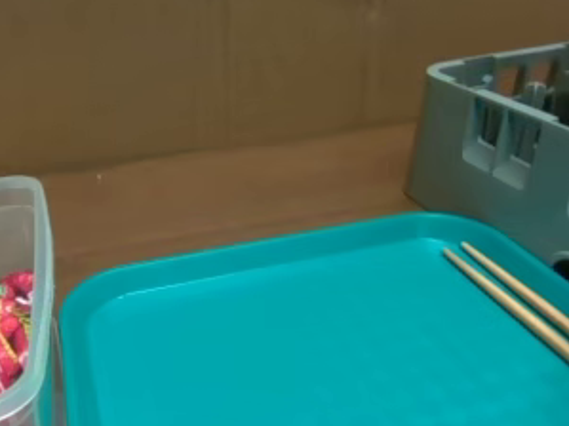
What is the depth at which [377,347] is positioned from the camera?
0.36m

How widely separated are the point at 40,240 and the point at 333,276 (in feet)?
0.70

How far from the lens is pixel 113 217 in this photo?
502 millimetres

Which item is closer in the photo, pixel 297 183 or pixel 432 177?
pixel 432 177

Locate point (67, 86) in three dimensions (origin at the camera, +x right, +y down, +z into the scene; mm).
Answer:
(-201, -118, 555)

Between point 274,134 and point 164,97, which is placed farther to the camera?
point 274,134

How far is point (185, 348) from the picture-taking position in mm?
354

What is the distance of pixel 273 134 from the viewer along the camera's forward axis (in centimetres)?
64.7

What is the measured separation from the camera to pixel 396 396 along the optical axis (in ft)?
1.08

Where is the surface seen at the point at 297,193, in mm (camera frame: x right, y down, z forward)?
(9, -17, 545)

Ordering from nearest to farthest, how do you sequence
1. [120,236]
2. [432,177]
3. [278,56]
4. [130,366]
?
1. [130,366]
2. [120,236]
3. [432,177]
4. [278,56]

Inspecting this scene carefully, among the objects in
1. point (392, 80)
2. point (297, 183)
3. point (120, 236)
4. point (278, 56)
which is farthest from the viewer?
point (392, 80)

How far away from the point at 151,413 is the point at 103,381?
0.04 metres

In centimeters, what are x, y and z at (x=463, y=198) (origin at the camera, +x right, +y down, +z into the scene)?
(12.8, -1.0, 48.3)

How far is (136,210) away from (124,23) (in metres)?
0.17

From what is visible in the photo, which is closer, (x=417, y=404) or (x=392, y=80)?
(x=417, y=404)

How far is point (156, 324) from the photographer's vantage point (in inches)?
14.72

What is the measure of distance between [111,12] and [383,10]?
261 millimetres

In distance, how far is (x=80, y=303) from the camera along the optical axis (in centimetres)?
37.4

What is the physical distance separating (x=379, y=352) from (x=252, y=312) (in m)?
0.08

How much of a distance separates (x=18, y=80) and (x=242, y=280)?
296 millimetres

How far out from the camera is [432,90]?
49.9cm

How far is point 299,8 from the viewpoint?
598 mm
